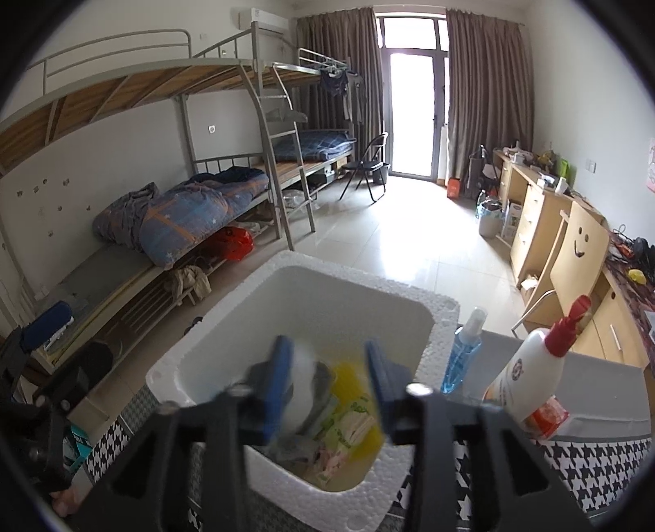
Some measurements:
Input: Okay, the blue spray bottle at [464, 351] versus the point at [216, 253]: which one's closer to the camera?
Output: The blue spray bottle at [464, 351].
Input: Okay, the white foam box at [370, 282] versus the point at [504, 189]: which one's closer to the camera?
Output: The white foam box at [370, 282].
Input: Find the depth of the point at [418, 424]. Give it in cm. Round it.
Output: Approximately 6 centimetres.
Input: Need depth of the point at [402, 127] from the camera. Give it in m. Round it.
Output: Approximately 3.03 metres.
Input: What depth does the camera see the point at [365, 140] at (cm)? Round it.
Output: Approximately 313 centimetres.
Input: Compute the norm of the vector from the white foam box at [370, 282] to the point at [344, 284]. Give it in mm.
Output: Approximately 22 millimetres.
